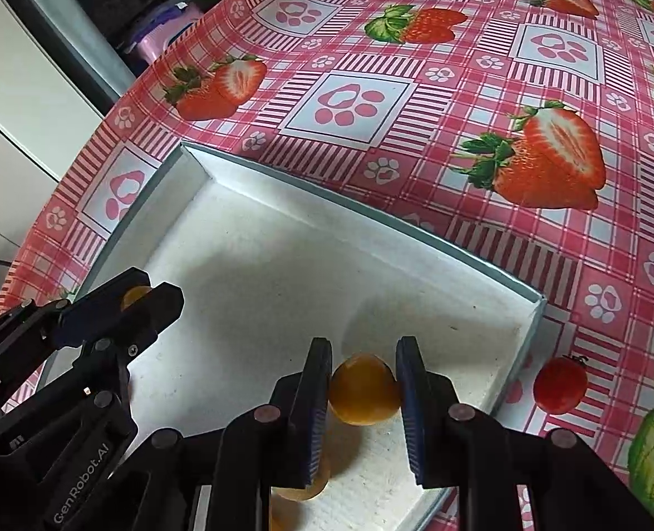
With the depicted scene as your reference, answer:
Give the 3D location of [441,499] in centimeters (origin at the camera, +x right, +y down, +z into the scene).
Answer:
(3.2, 6.9, 7.9)

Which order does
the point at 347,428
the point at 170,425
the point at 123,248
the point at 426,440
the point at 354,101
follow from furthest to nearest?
1. the point at 354,101
2. the point at 123,248
3. the point at 170,425
4. the point at 347,428
5. the point at 426,440

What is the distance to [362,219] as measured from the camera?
0.133m

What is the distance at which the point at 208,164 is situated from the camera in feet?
0.632

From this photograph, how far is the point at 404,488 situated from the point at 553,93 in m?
0.231

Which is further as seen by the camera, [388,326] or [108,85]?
[108,85]

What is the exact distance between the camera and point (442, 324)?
130 millimetres

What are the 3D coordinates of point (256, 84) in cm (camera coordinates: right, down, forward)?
(-6.1, -14.8, 25.0)

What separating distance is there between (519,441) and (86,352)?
0.478ft

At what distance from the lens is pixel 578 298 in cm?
11.7

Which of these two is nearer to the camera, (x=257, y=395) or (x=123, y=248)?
(x=257, y=395)

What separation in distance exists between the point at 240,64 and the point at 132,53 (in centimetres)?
106.1

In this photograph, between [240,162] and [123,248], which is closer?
[240,162]

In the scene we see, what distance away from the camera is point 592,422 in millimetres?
95

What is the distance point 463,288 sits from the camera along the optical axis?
12.3cm

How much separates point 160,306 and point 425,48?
242 millimetres

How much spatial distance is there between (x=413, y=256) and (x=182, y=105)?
0.233m

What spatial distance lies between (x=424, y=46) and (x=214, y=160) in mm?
176

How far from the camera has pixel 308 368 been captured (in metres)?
0.101

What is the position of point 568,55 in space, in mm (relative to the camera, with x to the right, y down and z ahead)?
(174, -158, 170)

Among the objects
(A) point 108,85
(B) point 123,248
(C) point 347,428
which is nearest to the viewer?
(C) point 347,428

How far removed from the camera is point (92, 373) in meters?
0.097

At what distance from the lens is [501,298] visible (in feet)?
0.356
